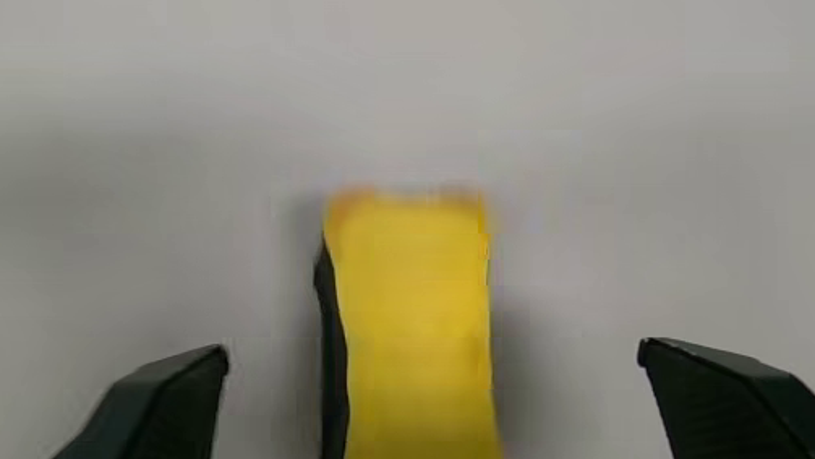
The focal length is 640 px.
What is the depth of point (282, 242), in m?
0.162
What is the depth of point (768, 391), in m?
0.073
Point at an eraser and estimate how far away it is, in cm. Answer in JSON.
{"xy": [413, 377], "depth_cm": 13.0}
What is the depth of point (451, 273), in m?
0.137
